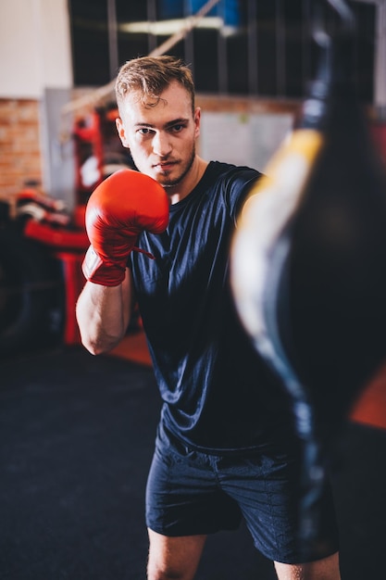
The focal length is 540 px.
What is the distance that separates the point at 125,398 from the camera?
9.64ft

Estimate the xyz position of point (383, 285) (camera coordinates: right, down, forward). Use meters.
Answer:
(0.18, 0.00, 0.51)

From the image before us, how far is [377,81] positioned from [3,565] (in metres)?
6.83

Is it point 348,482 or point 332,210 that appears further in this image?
point 348,482

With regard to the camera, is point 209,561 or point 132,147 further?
point 209,561

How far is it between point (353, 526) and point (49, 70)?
413 centimetres

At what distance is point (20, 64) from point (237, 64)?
2383mm

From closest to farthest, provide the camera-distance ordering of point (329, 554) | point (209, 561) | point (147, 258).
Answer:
point (329, 554), point (147, 258), point (209, 561)

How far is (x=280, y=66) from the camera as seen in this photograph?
605 cm

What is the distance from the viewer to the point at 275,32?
235 inches

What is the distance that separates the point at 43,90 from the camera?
4480 millimetres

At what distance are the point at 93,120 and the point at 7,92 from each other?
3.23 ft

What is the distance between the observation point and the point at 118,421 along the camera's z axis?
8.76 feet

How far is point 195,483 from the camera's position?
110 centimetres

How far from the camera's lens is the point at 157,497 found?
1.14 m

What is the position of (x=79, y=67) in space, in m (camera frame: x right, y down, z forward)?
(-0.99, -1.93, 4.73)

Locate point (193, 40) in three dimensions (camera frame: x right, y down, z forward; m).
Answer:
(0.00, -2.51, 5.48)

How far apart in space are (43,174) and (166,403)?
386 centimetres

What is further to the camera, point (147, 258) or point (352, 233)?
point (147, 258)

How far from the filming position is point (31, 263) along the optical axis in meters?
3.68

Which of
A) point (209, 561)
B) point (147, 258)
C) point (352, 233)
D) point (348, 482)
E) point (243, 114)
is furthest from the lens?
point (243, 114)

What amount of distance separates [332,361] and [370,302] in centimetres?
7

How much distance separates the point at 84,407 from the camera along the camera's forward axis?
2.85 m
